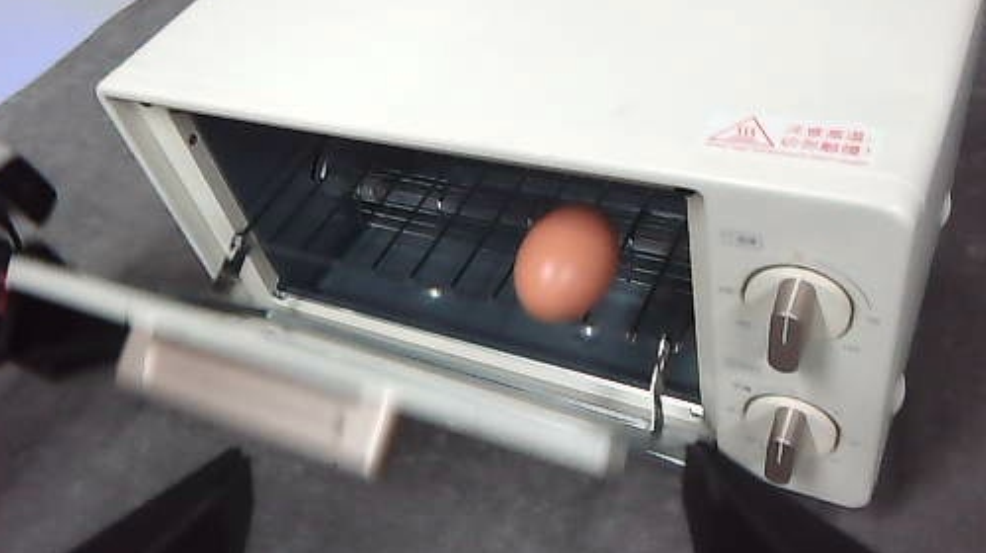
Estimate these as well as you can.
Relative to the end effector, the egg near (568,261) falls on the right.
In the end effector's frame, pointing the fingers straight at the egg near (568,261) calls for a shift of 4 centimetres right and 7 centimetres down.
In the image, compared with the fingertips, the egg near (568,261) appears higher.
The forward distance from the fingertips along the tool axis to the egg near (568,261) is 26 centimetres.
